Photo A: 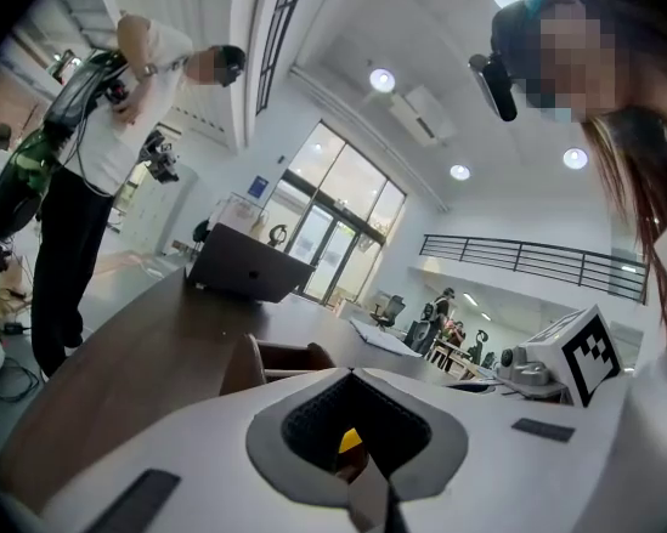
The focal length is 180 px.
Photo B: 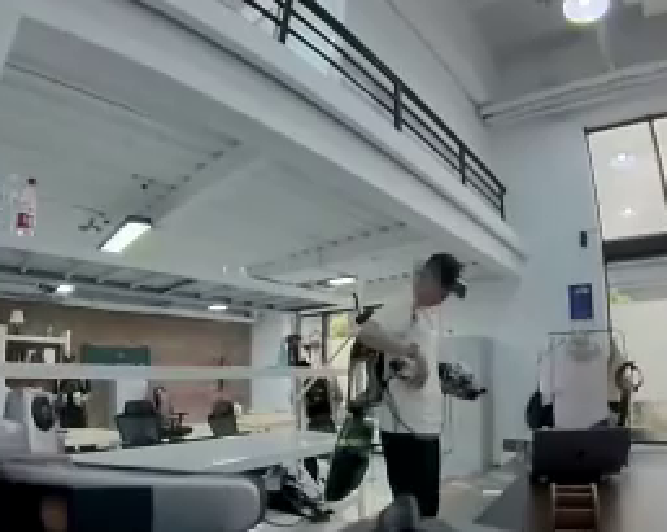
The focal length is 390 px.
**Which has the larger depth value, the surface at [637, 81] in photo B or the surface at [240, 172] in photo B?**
the surface at [637, 81] in photo B

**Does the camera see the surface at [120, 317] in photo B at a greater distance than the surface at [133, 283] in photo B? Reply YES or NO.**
YES

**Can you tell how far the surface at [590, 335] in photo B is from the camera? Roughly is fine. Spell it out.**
three hundred eighty centimetres

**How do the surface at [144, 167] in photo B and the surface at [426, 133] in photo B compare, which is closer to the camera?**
the surface at [144, 167] in photo B

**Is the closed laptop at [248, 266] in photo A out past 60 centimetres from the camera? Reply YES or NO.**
NO

